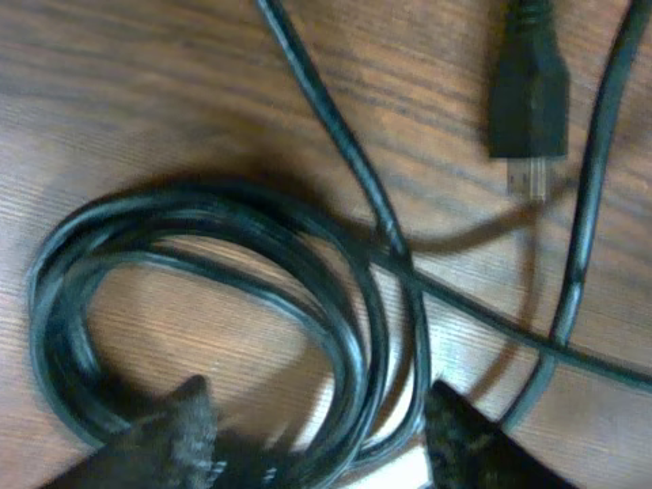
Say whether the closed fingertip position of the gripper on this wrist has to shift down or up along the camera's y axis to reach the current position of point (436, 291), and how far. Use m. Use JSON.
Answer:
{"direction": "up", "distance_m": 0.019}

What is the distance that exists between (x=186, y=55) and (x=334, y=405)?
0.115m

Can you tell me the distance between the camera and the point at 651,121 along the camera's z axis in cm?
13.5

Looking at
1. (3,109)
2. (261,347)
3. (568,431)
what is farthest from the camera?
(568,431)

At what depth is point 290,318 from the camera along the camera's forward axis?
0.469 ft

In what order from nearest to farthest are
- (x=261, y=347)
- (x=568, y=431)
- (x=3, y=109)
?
(x=3, y=109)
(x=261, y=347)
(x=568, y=431)

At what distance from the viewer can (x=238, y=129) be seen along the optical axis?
0.123 meters

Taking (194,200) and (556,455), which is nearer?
(194,200)

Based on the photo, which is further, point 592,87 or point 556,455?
point 556,455

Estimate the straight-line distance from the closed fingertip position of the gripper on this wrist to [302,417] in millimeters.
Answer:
67

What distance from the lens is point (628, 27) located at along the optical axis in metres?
0.125

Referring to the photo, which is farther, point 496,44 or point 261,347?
point 261,347

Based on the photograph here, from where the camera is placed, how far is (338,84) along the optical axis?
4.81 inches

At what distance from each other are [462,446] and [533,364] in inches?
4.01

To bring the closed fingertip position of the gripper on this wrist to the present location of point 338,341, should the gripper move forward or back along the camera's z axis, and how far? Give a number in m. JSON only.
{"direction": "forward", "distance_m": 0.042}

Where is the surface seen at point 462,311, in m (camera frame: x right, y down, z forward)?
(0.046, 0.023, 0.148)

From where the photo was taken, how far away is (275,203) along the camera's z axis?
0.418ft

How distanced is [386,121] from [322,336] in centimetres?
6.8

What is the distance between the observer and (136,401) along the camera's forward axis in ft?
0.483

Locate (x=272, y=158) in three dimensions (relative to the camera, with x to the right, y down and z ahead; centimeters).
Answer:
(-1.5, -2.5, 12.7)

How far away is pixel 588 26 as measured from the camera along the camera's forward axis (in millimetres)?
124

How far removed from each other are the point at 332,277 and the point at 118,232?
2.51 inches

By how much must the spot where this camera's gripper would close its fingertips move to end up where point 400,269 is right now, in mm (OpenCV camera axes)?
(24, -26, 43)

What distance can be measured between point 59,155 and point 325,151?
74 mm

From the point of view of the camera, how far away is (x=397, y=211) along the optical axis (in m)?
0.136

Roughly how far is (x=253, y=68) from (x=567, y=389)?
15.7 centimetres

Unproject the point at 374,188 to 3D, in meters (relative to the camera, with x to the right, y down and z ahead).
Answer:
(0.014, -0.017, 0.130)
